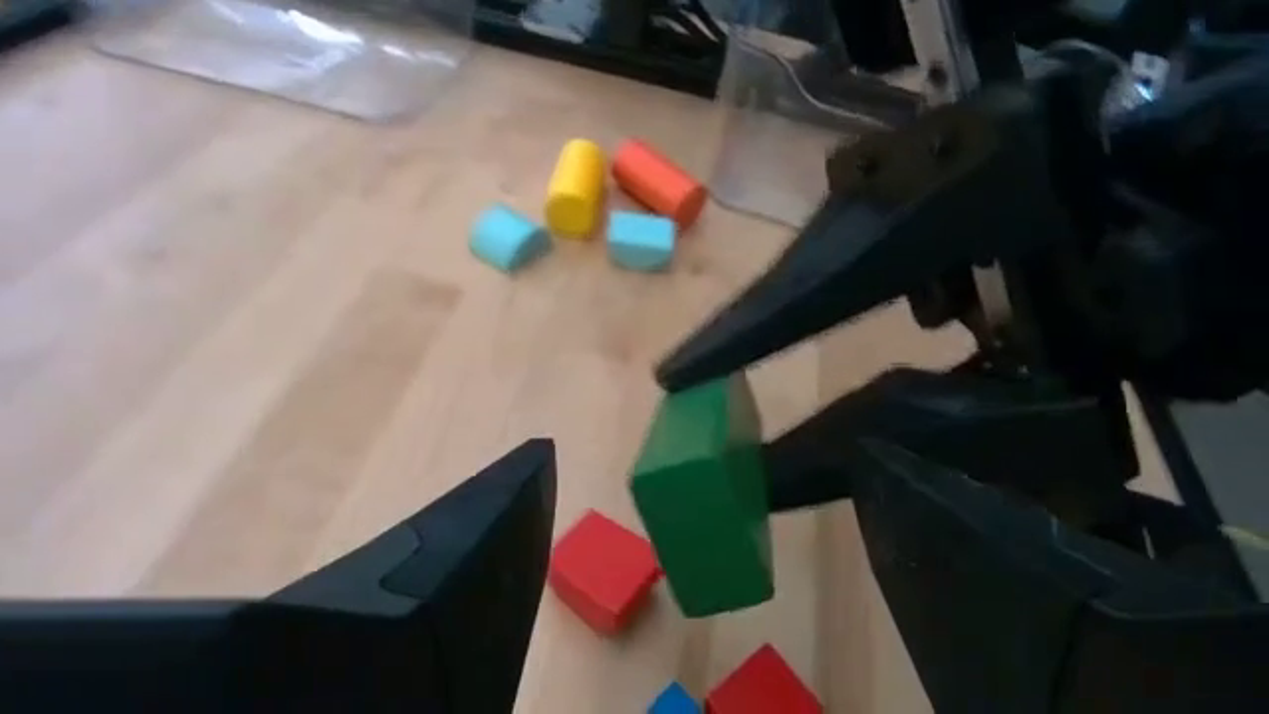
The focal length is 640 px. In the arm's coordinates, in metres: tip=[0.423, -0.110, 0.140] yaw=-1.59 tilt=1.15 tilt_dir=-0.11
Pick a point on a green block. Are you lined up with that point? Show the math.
Green block: pixel (704, 496)
Where the gripper would land if lowered vertically: (699, 474)
Error right in the picture ≈ -0.003 m
Error up in the picture ≈ -0.012 m
Picture right, in the arm's axes = (cos(yaw), sin(yaw)) = (cos(-1.59), sin(-1.59)) = (-0.019, -1.000)
Picture up, in the arm's axes = (-sin(yaw), cos(yaw)) = (1.000, -0.019)
Move = error right × picture right + error up × picture up = -0.003 × (-0.019, -1.000) + (-0.012) × (1.000, -0.019) = (-0.012, 0.003) m
New position = tip + move = (0.423, -0.110) + (-0.012, 0.003) = (0.411, -0.107) m
Length of the move = √((-0.012)² + 0.003²) = 0.012 m
Lined up (within 0.02 m)? 0.012 < 0.02, so yes
